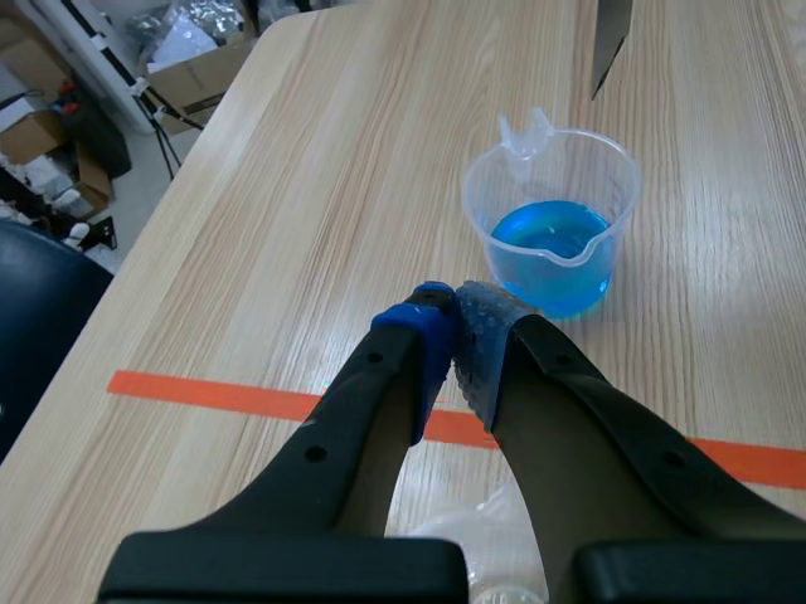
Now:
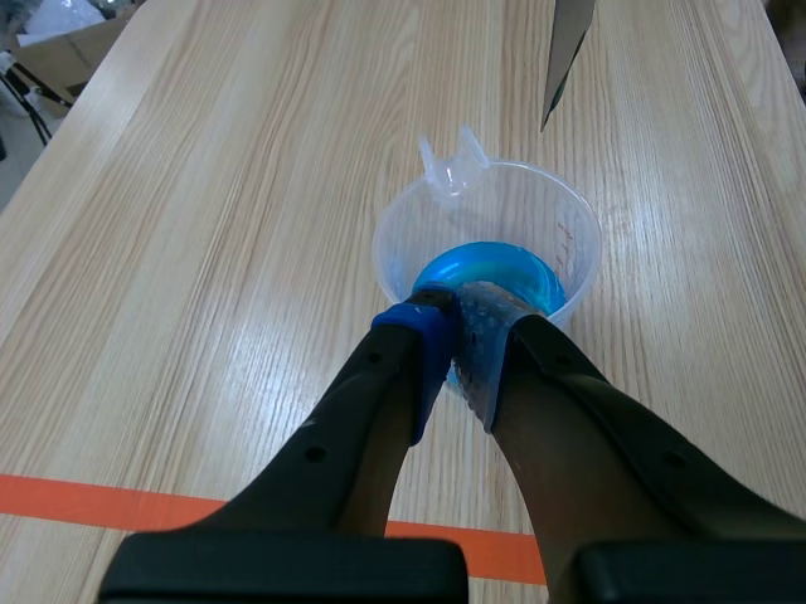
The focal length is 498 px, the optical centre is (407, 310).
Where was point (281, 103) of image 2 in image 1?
[382, 102]
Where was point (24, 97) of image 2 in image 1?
[153, 115]
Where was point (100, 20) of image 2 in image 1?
[213, 47]
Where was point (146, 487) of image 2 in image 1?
[279, 387]
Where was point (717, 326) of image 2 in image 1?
[754, 271]
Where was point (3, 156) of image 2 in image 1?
[128, 168]
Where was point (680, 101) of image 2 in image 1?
[736, 86]
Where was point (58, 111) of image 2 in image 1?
[177, 126]
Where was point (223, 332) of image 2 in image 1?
[337, 277]
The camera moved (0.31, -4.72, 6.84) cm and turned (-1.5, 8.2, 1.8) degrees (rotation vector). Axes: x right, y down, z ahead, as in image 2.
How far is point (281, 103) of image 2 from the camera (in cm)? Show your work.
Same point in image 1: (382, 102)
Lens distortion: small
With the camera's turn undone = (382, 102) rotated by (1.5, -8.2, -1.8) degrees = (302, 84)
Shift in x = 302 - 281 = 21 px
Pixels from centre = 302 - 407 = -105 px
Depth = (focal length · move right - pixels from centre · move ahead) / shift = (498 · 0.31 - (-105) · 6.84) / 21 = (154.38 - (-718.2)) / 21 = 872.58 / 21 = 41.6 cm
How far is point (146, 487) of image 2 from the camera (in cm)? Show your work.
Same point in image 1: (279, 387)
Lens distortion: small
With the camera's turn undone = (279, 387) rotated by (1.5, -8.2, -1.8) degrees = (203, 382)
Shift in y = 382 - 487 = -105 px
Pixels from centre = 382 - 310 = 72 px
Depth = (focal length · move down - pixels from centre · move ahead) / shift = (498 · (-4.72) - 72 · 6.84) / (-105) = (-2350.56 - 492.48) / (-105) = -2843.04 / (-105) = 27.1 cm
